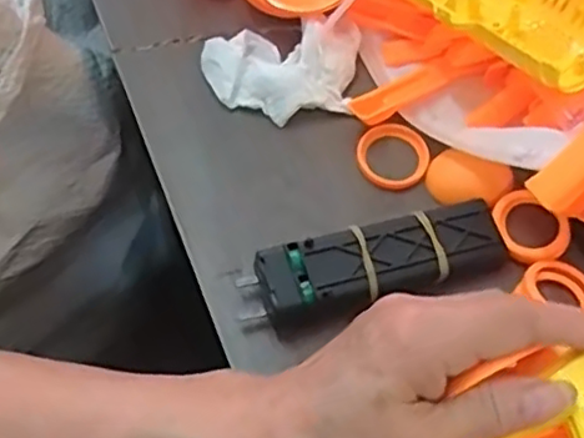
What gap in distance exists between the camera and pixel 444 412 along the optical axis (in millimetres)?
239

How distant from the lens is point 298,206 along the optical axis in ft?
1.142

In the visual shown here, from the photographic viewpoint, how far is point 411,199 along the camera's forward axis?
352 millimetres

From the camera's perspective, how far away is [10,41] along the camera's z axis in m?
0.342

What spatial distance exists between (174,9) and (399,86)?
14.3cm

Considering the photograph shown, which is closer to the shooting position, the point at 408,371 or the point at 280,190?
the point at 408,371

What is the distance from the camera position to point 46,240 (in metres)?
0.413

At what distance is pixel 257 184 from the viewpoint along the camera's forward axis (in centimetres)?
35.5

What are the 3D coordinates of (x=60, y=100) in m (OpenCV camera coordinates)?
(-0.121, -0.062, 0.384)

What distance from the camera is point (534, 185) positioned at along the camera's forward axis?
0.301 meters

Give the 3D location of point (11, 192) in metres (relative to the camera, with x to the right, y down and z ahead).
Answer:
(-0.150, -0.014, 0.395)

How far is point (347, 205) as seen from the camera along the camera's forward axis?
345 mm

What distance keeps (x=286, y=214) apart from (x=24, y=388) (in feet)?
0.458

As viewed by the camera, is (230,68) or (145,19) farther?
(145,19)

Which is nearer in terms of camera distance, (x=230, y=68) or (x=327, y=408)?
(x=327, y=408)

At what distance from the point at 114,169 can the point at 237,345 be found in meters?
0.154

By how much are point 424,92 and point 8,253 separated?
23.6 centimetres

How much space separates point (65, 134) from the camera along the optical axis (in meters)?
0.400

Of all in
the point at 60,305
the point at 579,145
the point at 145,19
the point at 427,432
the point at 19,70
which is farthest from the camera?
the point at 60,305

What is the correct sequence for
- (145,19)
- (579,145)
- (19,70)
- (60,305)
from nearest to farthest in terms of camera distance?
(579,145) < (19,70) < (145,19) < (60,305)

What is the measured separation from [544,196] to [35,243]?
0.885 feet

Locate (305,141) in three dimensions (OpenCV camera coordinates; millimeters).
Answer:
(7, -39, 367)
